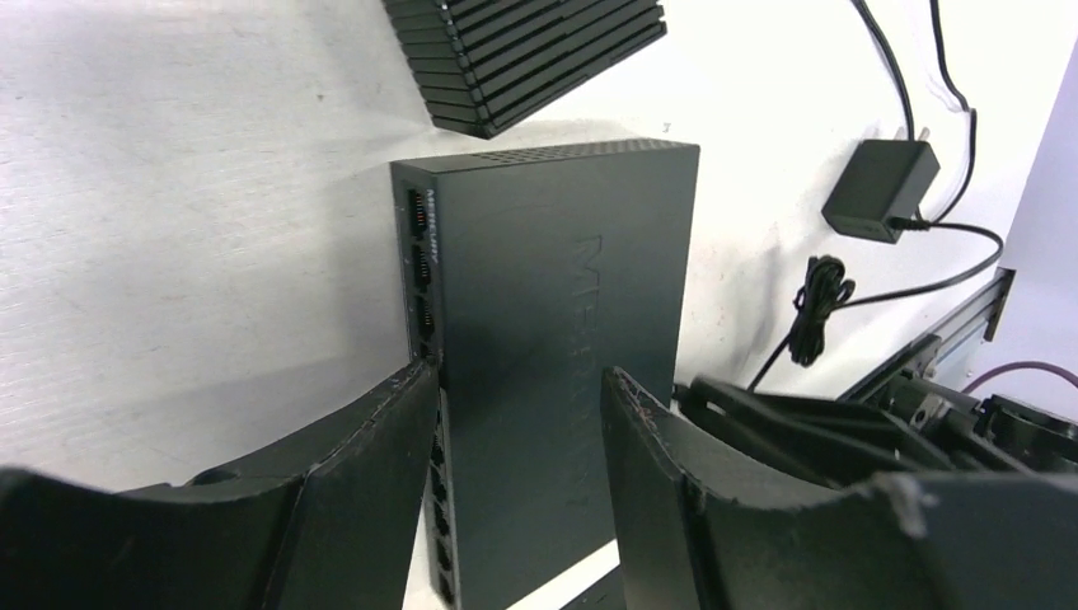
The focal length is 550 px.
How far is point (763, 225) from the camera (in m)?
0.271
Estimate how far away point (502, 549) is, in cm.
18.7
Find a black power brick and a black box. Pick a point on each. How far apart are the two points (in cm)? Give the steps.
Black power brick: at (893, 168), depth ≈ 29.0 cm
Black box: at (544, 229), depth ≈ 15.2 cm
Offset across the image ≈ 19.5 cm
Depth offset = 29.0 − 15.2 = 13.8 cm
Total distance = √(offset across the image² + depth offset²) = √(19.5² + 13.8²) = 23.9 cm
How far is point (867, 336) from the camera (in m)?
0.416
